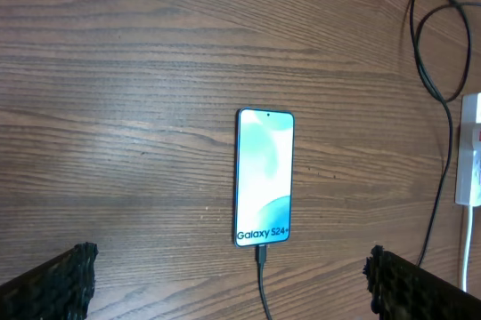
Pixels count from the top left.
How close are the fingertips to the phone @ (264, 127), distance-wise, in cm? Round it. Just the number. 25
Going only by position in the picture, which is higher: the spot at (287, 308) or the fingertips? the fingertips
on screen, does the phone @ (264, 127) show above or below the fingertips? above
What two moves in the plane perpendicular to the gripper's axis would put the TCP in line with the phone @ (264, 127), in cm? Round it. 3 to the right, then 4 down
